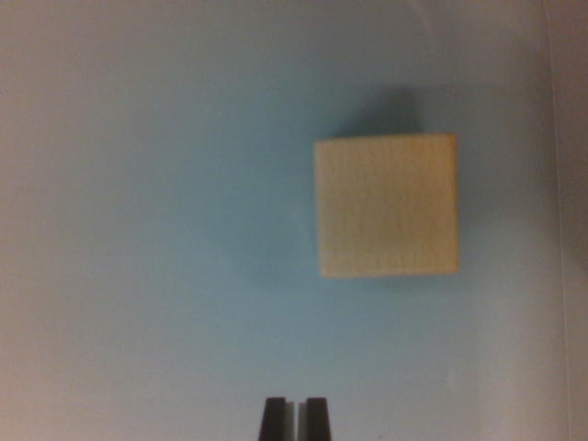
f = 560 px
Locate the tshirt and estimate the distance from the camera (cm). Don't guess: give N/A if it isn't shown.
N/A
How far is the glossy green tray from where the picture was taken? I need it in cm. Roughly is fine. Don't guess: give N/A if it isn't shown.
N/A
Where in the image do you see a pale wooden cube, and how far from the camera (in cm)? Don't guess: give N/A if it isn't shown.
(386, 207), 18 cm
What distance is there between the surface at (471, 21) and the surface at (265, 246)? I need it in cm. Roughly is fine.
12
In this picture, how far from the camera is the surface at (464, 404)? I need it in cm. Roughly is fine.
22
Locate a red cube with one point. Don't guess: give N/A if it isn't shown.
N/A
